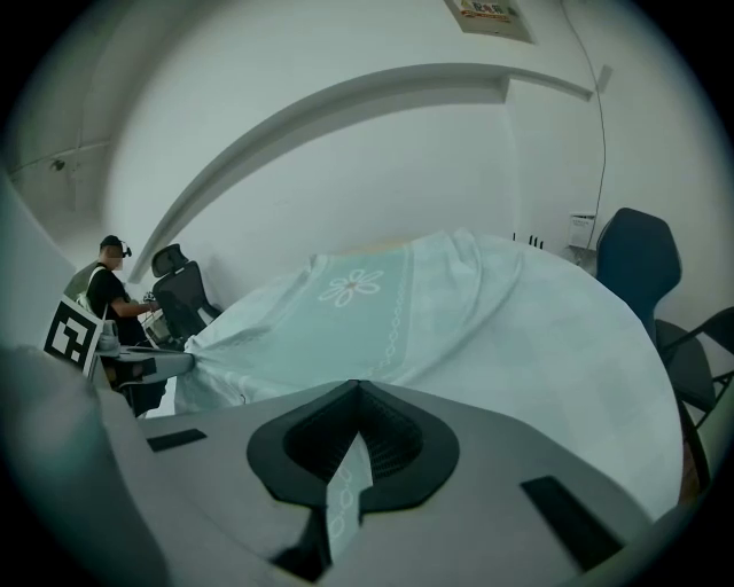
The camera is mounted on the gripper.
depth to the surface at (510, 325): 17.1 centimeters
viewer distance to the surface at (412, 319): 24.5 centimeters
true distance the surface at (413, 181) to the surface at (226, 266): 148.7 centimeters
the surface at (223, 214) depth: 96.2 centimeters
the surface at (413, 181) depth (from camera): 77.3 centimeters
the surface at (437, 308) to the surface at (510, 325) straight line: 10.1 centimeters
